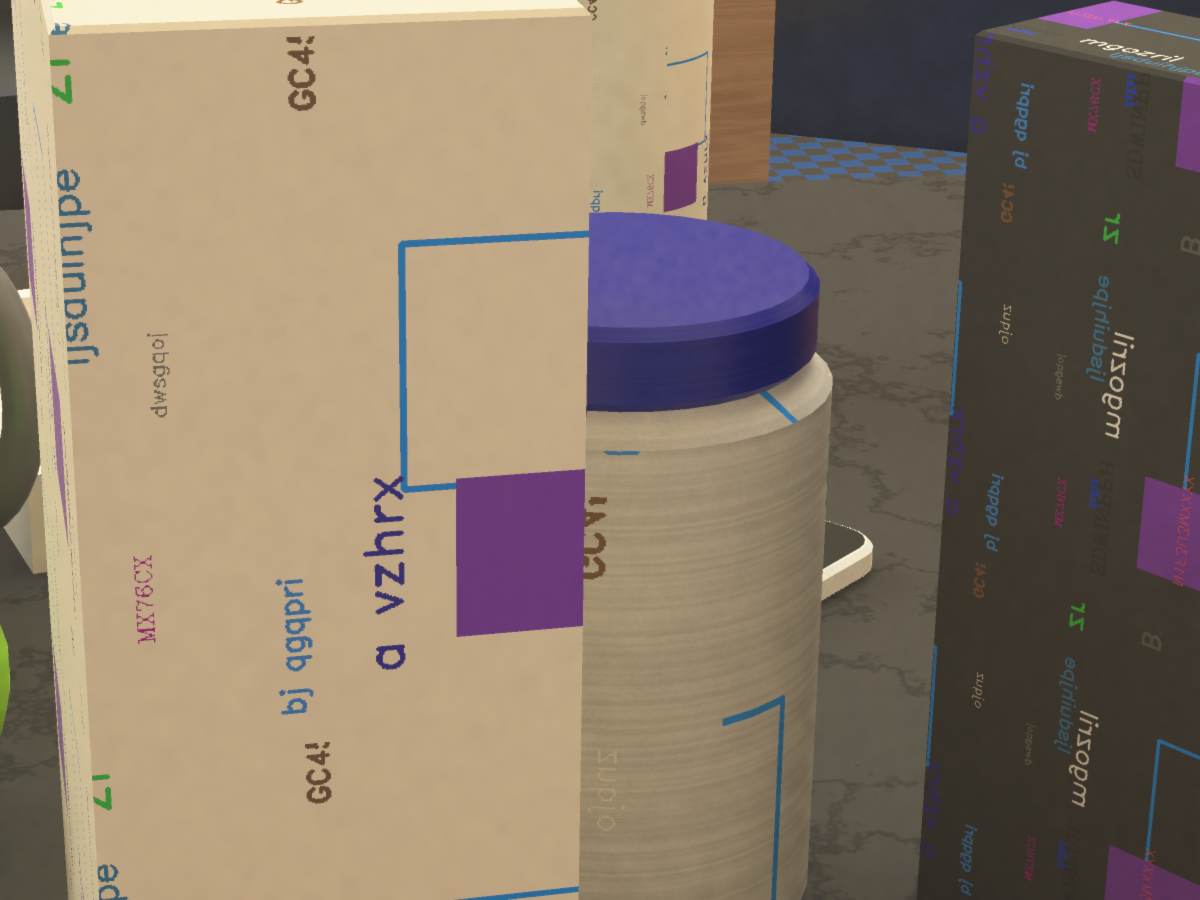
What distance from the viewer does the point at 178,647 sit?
0.33m

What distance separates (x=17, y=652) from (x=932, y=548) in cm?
22.7

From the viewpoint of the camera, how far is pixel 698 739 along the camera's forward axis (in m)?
0.48

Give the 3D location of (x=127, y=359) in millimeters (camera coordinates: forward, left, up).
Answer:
(317, 55, 10)

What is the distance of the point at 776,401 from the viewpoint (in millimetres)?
469

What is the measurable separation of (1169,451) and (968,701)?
0.231ft

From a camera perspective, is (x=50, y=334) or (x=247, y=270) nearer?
(x=247, y=270)

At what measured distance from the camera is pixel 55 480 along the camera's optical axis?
40.1cm

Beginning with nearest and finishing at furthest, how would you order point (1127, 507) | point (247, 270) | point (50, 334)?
point (247, 270)
point (50, 334)
point (1127, 507)

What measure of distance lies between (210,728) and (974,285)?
0.18 meters

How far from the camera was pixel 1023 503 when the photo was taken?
47.3 centimetres

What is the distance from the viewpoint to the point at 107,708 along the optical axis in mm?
332

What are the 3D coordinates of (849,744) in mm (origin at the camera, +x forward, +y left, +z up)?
(588, -54, -63)

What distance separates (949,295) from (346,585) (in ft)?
1.85

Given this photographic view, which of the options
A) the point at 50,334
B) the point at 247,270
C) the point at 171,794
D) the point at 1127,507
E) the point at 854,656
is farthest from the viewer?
the point at 854,656

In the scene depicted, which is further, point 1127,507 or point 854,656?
point 854,656

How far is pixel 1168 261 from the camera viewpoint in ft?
1.44

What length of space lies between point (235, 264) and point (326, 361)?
0.053 ft

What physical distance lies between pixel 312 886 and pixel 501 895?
0.03 m

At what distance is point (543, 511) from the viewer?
1.104 ft

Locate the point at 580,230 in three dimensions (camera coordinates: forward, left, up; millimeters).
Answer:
(324, 2, 26)

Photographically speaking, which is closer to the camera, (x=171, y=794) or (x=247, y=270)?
(x=247, y=270)

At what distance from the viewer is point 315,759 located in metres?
0.34
